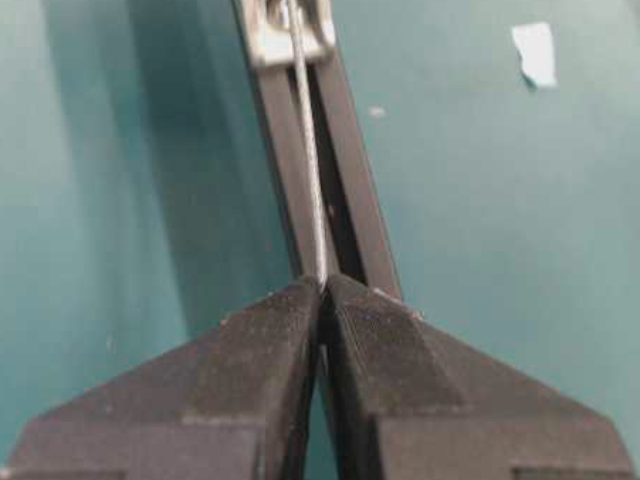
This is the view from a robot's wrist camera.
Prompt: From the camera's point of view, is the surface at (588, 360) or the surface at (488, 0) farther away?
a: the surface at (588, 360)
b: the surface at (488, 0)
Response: b

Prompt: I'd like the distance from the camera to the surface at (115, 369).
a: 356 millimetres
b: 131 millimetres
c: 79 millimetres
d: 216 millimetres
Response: d

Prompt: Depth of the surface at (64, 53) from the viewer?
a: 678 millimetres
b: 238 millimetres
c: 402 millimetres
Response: b

